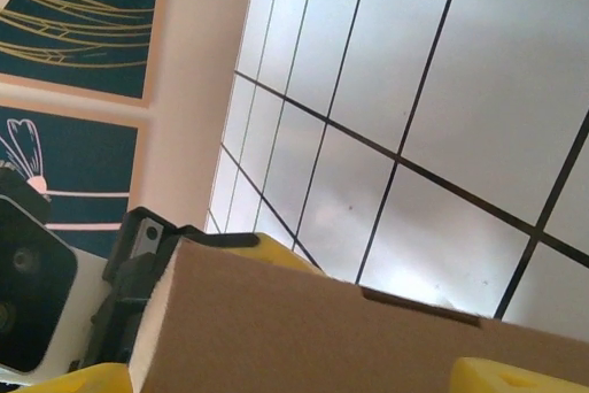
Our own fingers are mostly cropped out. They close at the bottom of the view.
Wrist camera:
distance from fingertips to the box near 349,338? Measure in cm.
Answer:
1.7 cm.
